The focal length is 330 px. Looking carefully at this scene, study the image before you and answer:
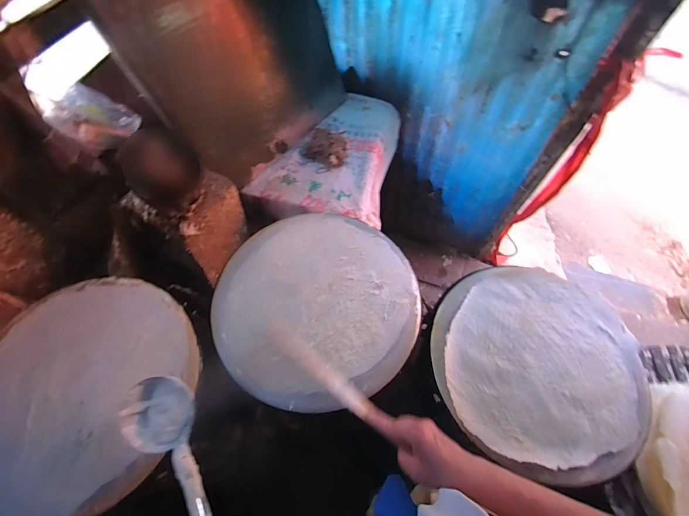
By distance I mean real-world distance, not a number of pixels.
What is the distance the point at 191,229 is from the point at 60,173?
0.846 ft

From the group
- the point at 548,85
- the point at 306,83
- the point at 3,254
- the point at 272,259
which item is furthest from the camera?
the point at 306,83

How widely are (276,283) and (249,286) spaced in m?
0.05

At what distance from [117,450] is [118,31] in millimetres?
714

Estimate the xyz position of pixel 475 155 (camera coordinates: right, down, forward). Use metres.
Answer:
(0.429, -0.337, 1.093)

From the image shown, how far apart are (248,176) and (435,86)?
1.939ft

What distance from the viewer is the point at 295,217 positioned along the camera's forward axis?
2.272 feet

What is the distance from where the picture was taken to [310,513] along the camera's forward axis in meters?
0.92

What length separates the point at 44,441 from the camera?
0.50m

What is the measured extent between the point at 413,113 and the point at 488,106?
0.23 meters

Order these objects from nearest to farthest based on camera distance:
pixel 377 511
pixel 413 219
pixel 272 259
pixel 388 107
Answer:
1. pixel 377 511
2. pixel 272 259
3. pixel 388 107
4. pixel 413 219

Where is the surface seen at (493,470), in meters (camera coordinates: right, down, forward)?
(0.178, 0.254, 0.398)

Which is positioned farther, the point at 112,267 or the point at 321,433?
the point at 321,433

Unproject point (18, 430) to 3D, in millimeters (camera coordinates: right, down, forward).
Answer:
(-495, 263, 506)

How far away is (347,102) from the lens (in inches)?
41.67

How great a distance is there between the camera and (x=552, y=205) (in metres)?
2.34

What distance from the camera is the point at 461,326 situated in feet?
2.06

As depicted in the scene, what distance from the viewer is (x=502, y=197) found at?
122.8 centimetres

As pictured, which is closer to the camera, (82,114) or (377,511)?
(377,511)

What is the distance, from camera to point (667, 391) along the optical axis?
664 millimetres

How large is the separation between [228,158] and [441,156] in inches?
28.02

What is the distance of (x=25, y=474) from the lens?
483 millimetres

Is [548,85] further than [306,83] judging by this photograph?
No
